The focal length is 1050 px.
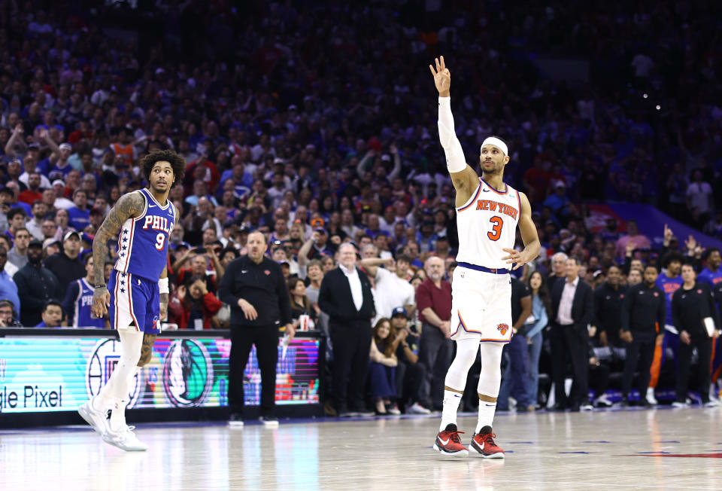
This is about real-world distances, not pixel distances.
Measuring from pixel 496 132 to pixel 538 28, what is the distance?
5.99 meters

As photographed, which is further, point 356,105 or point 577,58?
point 577,58

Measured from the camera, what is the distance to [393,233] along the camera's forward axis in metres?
20.0

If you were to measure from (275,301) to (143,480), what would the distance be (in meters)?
6.88

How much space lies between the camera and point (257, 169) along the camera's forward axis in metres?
19.5

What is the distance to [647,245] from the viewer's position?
22391mm

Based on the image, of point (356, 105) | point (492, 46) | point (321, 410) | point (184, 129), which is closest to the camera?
point (321, 410)

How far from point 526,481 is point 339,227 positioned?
40.5 ft

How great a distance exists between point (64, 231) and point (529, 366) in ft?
25.0

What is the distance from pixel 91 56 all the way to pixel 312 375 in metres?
10.2

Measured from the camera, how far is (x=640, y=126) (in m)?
29.0

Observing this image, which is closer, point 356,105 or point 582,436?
point 582,436

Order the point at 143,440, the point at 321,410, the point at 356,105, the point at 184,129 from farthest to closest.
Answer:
the point at 356,105 → the point at 184,129 → the point at 321,410 → the point at 143,440

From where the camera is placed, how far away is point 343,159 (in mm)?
23125

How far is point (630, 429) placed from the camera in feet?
38.3

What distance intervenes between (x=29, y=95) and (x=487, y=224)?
13557mm

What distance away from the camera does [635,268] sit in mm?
18594

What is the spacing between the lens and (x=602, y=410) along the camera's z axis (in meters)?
16.9

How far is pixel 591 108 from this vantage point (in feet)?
95.4

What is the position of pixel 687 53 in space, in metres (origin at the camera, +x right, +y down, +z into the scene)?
(9.55, -5.63, 30.75)

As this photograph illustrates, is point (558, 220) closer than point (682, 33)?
Yes

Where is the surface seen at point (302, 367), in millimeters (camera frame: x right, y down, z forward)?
(-836, 1742, 15055)

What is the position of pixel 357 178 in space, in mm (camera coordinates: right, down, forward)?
(-71, -1412, 22031)
